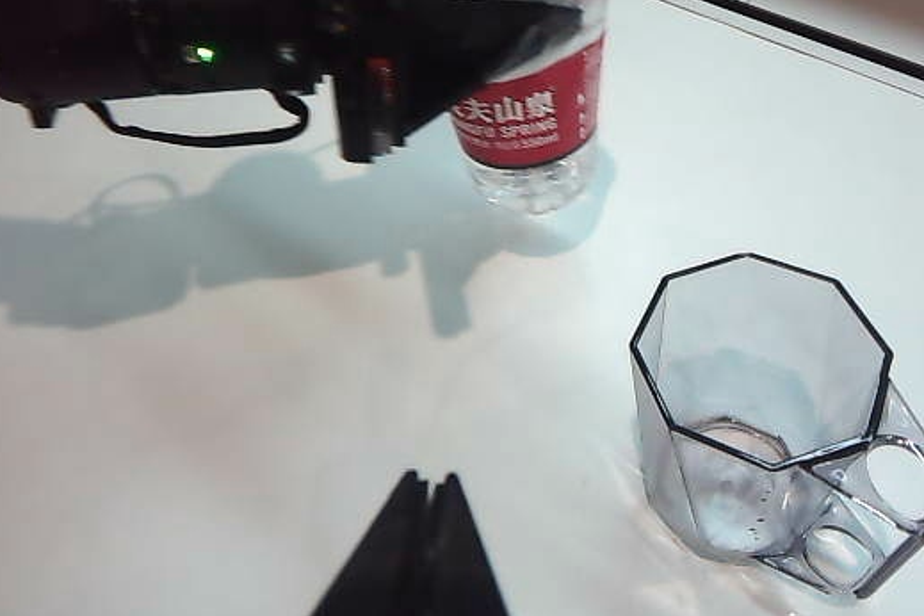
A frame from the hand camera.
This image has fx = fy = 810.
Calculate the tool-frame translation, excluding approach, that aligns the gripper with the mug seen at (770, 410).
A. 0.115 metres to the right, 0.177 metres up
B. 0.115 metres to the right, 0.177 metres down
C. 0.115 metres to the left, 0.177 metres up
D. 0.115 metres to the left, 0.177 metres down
B.
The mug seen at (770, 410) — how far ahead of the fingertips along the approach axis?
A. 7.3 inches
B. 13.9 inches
A.
